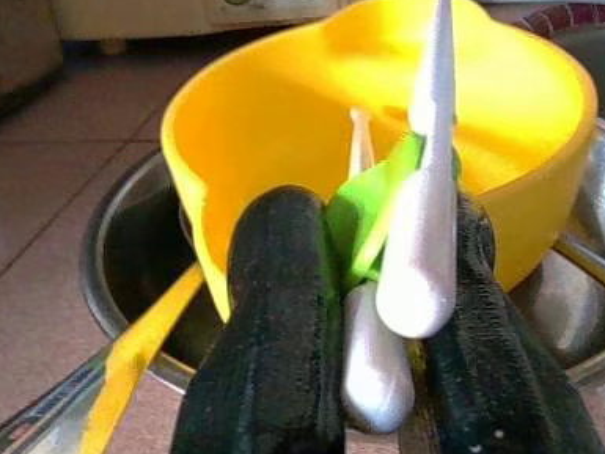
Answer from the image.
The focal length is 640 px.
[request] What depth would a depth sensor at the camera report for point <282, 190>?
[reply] Approximately 95 millimeters.
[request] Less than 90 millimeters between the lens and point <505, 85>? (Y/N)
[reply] N.
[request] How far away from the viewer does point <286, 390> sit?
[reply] Approximately 62 millimeters.
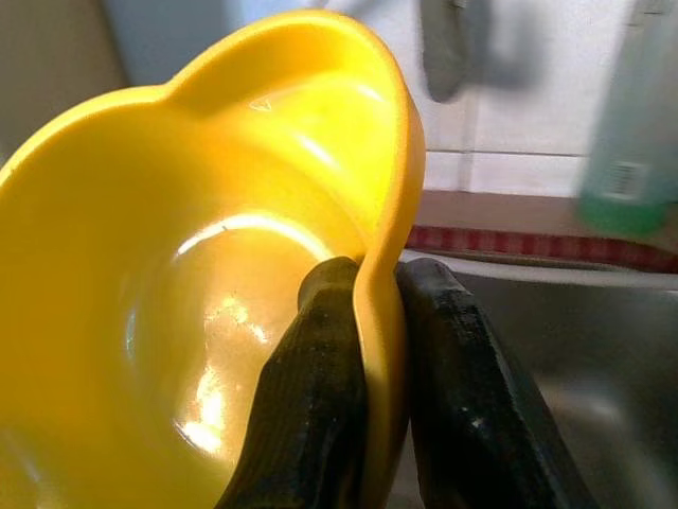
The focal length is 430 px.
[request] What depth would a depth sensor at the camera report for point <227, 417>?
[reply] Approximately 122 millimeters.
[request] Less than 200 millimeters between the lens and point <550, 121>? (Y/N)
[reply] N.
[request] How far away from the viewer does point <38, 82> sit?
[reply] Approximately 283 millimeters.
